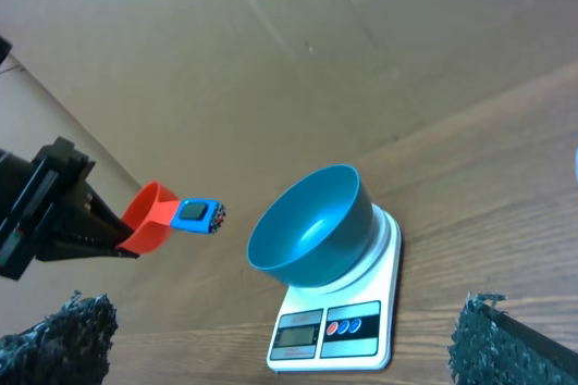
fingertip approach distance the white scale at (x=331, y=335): 19.8 cm
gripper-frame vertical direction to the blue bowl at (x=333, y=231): Down
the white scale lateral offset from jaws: Right 4.3 cm
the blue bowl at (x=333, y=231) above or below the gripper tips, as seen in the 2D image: Above
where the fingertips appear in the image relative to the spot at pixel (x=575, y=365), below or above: Above
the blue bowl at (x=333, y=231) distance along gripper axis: 23.0 cm
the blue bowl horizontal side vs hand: Right
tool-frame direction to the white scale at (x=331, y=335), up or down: Down
